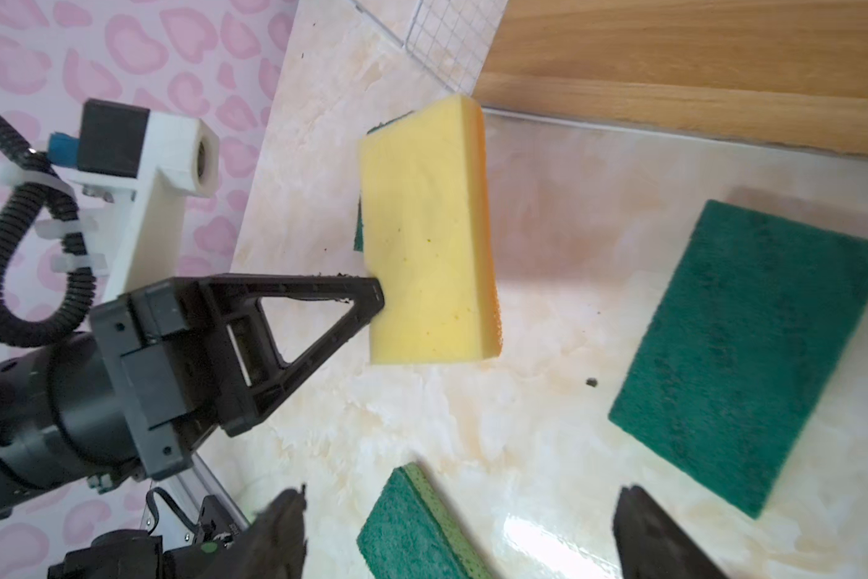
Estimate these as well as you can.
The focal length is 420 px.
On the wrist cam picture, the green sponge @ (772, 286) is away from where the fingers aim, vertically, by 0.3 cm up.
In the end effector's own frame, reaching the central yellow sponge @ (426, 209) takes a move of 1.3 cm left, 2.5 cm up and 12.6 cm forward.
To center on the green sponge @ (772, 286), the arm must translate right.
